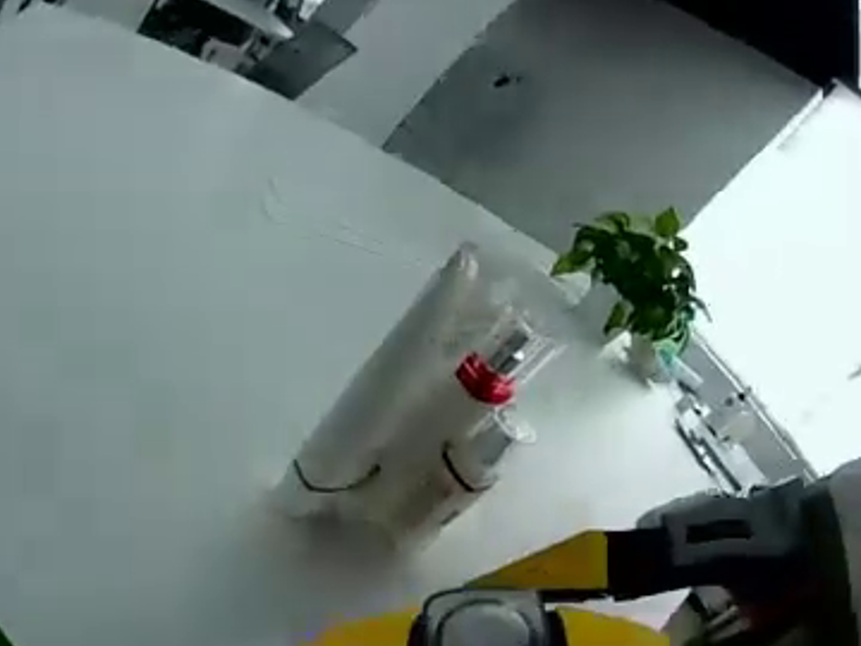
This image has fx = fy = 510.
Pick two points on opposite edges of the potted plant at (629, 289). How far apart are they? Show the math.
True span: about 39.6 cm
Endpoints: (606, 213), (650, 358)
Span in pixels = sqrt((650 - 606)^2 + (358 - 213)^2) = 152 px
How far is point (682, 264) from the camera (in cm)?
117.1
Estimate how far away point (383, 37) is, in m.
2.356
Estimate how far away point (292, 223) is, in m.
0.536
